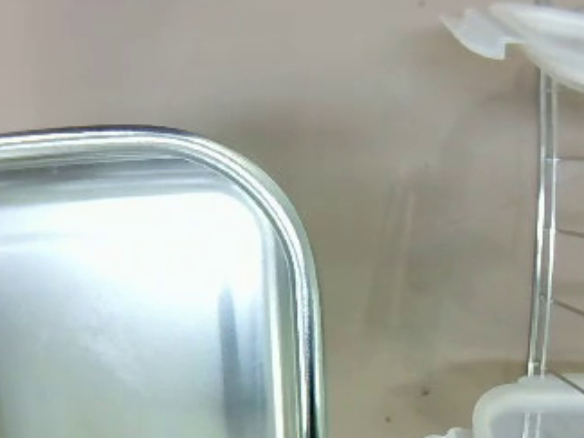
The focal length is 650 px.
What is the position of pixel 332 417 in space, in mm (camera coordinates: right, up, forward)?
(23, -108, 346)

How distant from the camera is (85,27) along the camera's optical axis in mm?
334

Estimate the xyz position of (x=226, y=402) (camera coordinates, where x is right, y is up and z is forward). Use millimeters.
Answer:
(-31, -87, 300)

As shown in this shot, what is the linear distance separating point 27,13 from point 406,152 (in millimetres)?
220

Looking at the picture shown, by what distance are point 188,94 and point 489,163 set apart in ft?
0.528

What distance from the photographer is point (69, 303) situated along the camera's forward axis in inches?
11.57

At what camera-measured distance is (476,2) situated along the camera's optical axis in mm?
329

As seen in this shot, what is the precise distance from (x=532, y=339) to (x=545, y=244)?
0.174ft

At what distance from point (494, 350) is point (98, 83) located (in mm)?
258

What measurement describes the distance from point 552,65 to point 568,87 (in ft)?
0.467

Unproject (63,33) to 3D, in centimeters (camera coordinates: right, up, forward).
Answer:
(-12.2, 10.4, 33.5)

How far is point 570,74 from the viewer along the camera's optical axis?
0.664 ft

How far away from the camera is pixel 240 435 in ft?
0.994

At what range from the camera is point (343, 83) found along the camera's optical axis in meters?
0.334

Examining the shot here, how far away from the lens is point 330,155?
0.337m

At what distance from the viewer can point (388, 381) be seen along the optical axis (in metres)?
0.344

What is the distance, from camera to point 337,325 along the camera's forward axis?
1.123 feet

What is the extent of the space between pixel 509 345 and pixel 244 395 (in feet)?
0.491
